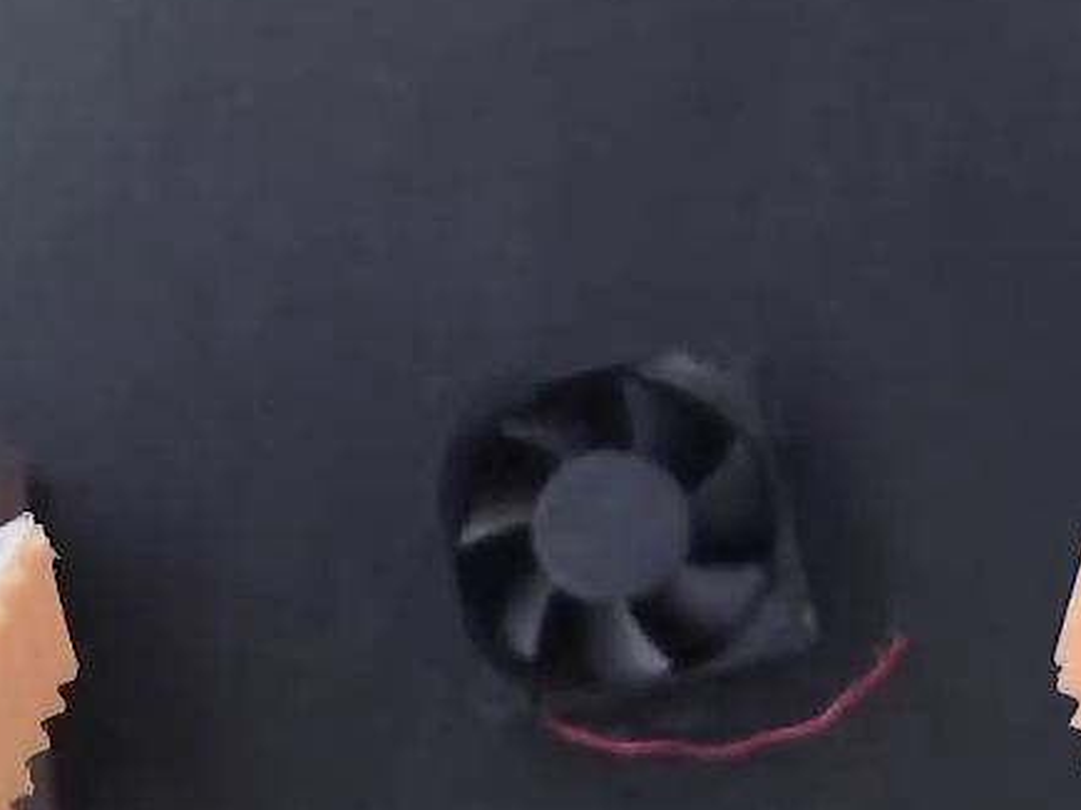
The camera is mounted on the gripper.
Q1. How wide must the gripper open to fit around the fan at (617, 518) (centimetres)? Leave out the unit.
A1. 9.1

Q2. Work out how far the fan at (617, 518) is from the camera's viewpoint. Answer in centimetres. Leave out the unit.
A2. 36.7

